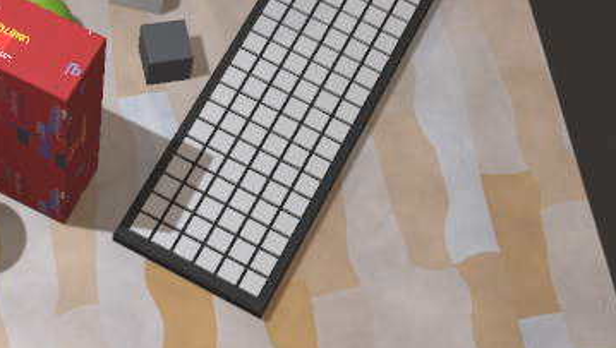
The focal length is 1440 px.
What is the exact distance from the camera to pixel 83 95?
0.969m

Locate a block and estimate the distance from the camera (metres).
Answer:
[165,52], 1.153 metres

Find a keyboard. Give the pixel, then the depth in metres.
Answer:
(297, 86), 1.181 metres

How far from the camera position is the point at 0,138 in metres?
1.027

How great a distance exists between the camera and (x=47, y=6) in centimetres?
113.1

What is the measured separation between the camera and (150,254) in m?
1.103

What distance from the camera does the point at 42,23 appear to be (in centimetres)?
95.3

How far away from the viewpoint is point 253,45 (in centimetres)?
119.2

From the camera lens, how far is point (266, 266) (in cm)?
110.9

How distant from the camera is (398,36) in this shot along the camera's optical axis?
1.217 metres

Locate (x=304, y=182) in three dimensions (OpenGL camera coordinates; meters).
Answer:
(-0.003, -0.007, -1.145)

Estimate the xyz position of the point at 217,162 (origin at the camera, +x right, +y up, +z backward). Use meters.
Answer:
(-0.072, 0.009, -1.140)
